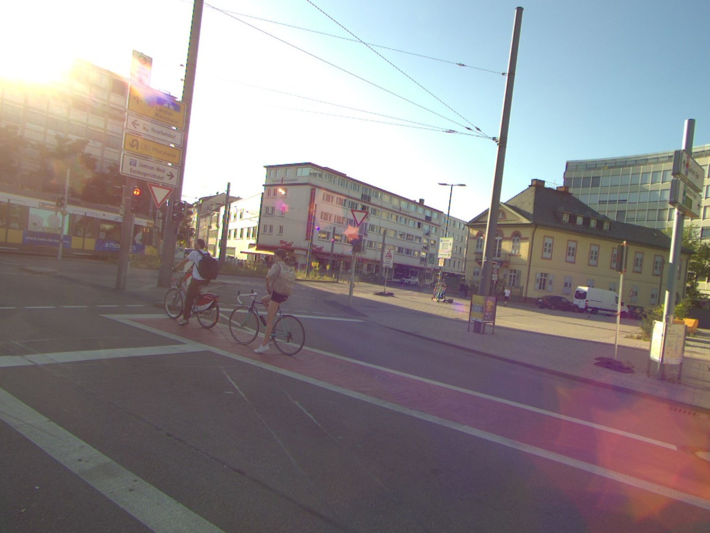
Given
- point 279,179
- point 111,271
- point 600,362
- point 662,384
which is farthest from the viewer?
point 279,179

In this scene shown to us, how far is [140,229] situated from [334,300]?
17.1 metres

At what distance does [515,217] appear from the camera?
51260 mm

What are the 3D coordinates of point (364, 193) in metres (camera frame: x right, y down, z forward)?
(1.71, -12.11, 76.24)

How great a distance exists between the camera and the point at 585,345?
14.0 metres

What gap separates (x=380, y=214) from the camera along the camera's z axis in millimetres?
79717

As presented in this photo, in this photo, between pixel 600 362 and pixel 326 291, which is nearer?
pixel 600 362

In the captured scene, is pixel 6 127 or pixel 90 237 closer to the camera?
pixel 90 237

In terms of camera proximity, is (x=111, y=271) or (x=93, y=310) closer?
(x=93, y=310)

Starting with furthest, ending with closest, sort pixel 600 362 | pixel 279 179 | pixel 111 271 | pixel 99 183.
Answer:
pixel 279 179
pixel 99 183
pixel 111 271
pixel 600 362

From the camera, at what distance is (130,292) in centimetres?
1416

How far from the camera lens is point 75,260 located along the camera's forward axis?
84.1 ft

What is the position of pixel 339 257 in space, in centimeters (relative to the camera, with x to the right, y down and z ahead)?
(-236, -137, 7114)

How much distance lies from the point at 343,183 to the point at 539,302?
40401mm

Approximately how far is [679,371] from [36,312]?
14657mm

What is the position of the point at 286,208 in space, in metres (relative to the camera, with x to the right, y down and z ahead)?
(-10.36, -8.62, 68.70)

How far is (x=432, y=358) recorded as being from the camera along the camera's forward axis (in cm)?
930

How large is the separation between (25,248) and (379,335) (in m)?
21.9

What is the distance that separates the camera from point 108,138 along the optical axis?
5257 centimetres

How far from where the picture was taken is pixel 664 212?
236 ft

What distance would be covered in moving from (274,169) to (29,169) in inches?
1260

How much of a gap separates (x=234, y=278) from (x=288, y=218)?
40774 millimetres

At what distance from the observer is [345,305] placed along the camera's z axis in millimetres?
20934
